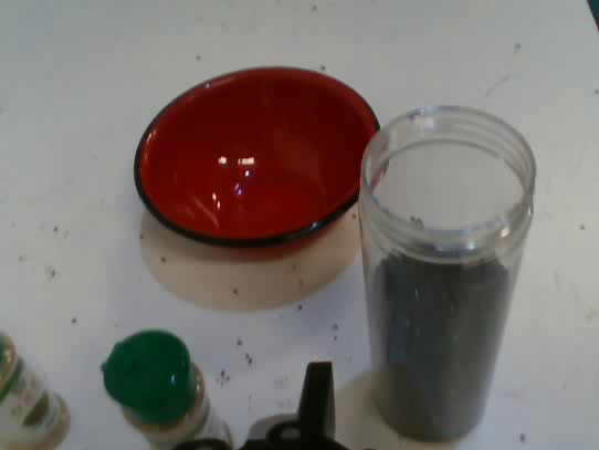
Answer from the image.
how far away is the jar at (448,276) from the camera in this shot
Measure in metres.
0.235 metres
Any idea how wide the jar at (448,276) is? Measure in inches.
2.3 inches
